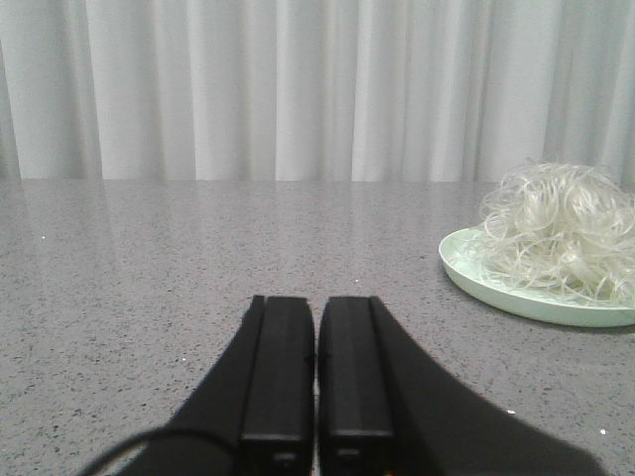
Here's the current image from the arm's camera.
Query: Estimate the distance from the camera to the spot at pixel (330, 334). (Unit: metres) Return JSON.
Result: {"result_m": 0.100}
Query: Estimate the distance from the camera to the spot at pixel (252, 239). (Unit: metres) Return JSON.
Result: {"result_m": 0.526}
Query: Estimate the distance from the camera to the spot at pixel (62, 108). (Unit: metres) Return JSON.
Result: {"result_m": 0.789}
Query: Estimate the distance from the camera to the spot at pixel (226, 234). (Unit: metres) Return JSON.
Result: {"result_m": 0.540}
